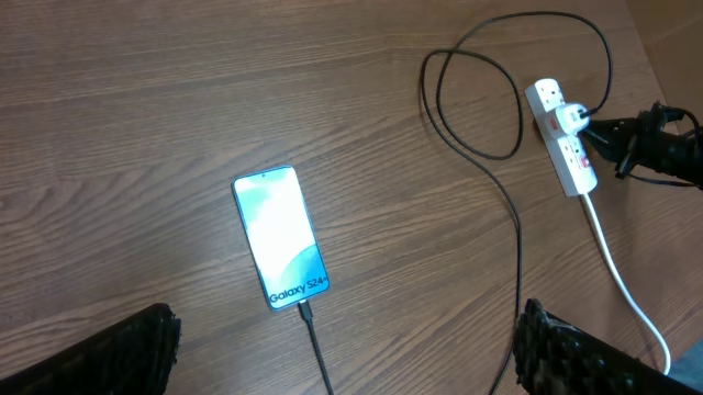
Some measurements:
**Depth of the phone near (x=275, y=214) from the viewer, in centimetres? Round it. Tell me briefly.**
The distance from the camera to the phone near (x=275, y=214) is 42 centimetres.

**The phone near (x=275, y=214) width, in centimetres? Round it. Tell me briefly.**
The real width of the phone near (x=275, y=214) is roughly 7 centimetres.

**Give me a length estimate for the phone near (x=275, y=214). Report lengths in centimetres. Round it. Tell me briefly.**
In real life, the phone near (x=275, y=214) is about 16 centimetres long.

